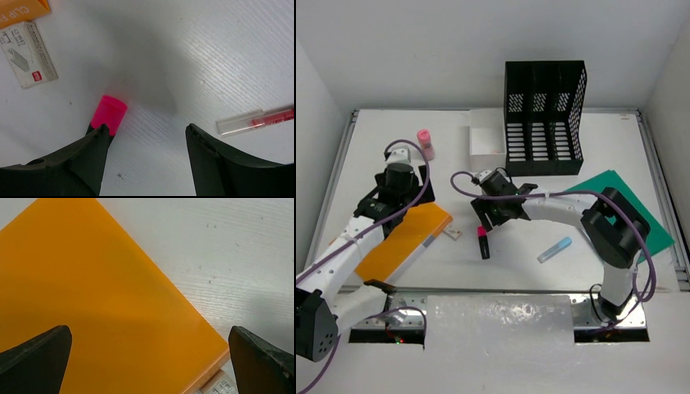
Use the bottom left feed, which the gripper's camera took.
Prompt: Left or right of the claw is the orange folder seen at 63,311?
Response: Left.

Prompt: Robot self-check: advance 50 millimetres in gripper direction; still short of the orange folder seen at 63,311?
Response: Yes.

